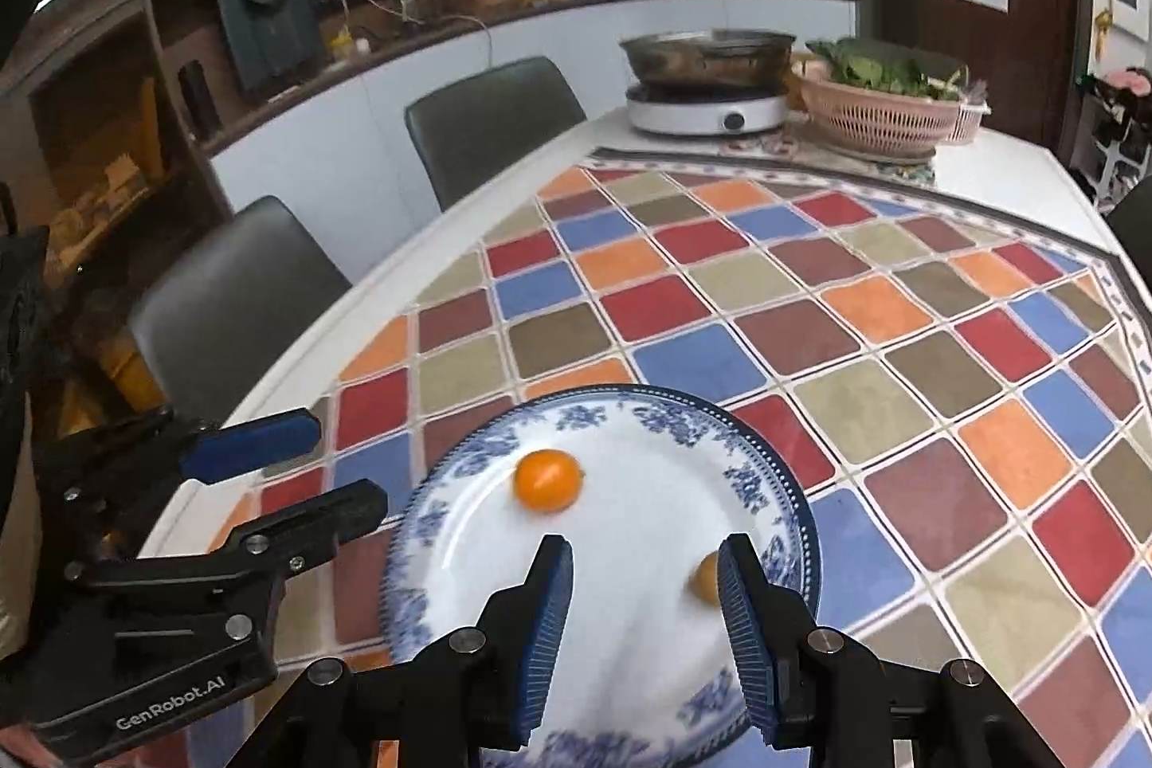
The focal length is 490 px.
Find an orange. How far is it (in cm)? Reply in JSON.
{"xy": [546, 477], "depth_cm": 23.9}
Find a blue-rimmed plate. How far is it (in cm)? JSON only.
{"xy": [644, 696], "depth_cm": 18.5}
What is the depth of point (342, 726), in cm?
5.4
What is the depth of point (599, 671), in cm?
19.5
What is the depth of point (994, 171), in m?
0.52
